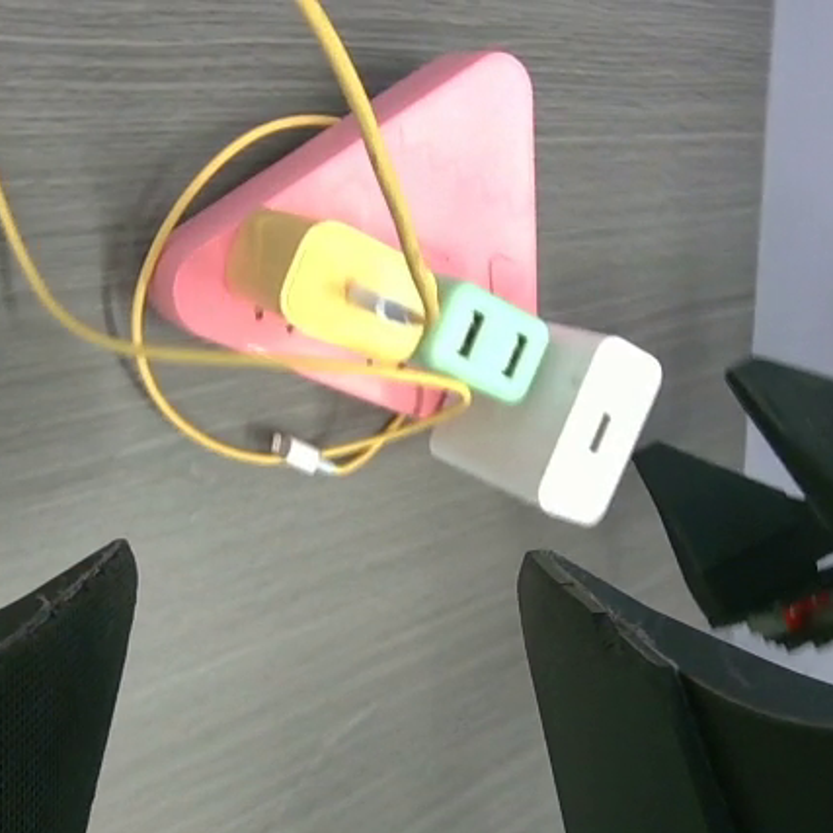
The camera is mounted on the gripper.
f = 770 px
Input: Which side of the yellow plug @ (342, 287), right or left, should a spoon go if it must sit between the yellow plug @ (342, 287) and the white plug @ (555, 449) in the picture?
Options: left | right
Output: right
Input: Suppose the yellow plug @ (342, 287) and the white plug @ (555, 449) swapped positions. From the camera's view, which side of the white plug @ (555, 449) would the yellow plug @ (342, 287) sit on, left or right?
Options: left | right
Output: right
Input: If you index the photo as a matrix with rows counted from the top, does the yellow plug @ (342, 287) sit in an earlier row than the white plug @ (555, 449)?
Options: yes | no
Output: yes
